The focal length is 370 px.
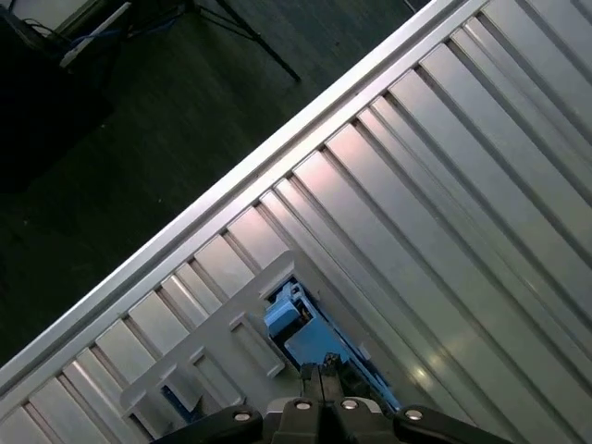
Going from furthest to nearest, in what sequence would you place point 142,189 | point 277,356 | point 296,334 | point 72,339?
1. point 142,189
2. point 72,339
3. point 277,356
4. point 296,334

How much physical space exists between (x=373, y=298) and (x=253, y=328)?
0.110 meters

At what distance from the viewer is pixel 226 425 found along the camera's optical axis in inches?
3.99

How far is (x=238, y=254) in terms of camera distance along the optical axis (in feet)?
1.107

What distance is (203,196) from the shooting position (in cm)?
33.8

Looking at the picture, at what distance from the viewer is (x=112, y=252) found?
3.763 feet

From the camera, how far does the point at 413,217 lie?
0.337 meters

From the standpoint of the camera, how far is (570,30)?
0.342 meters

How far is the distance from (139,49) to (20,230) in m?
0.693

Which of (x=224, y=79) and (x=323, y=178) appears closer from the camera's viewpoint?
(x=323, y=178)

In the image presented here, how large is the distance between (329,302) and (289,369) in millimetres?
69

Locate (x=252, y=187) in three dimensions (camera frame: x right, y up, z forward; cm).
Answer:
(-3.9, 3.7, 33.9)

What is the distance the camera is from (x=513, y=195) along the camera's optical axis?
337 millimetres

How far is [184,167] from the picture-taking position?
1.156m

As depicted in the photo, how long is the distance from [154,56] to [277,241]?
1.104 m

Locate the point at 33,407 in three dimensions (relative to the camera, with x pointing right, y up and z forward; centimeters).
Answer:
(-23.7, -16.4, 32.9)

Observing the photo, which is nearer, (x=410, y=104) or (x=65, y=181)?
(x=410, y=104)

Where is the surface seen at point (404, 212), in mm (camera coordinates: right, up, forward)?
(101, 14, 337)

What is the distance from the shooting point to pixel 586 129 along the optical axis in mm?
338

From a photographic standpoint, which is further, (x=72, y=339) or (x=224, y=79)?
(x=224, y=79)

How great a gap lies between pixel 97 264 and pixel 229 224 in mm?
992

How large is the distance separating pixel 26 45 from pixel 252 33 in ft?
1.813

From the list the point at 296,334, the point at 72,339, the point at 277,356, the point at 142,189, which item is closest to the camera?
the point at 296,334
